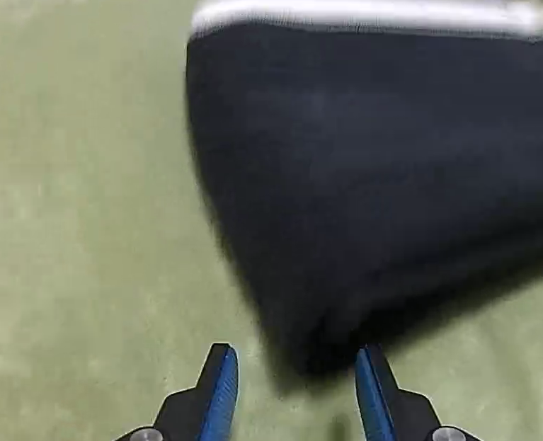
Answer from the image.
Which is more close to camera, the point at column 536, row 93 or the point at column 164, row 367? The point at column 164, row 367, it seems.
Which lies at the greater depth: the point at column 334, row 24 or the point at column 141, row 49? Probably the point at column 141, row 49.
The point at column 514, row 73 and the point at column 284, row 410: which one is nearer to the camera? The point at column 284, row 410, by the look of it.
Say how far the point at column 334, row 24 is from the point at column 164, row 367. Somewhere around 26.7 cm.
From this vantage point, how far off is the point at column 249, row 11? It's about 30.8 cm away.
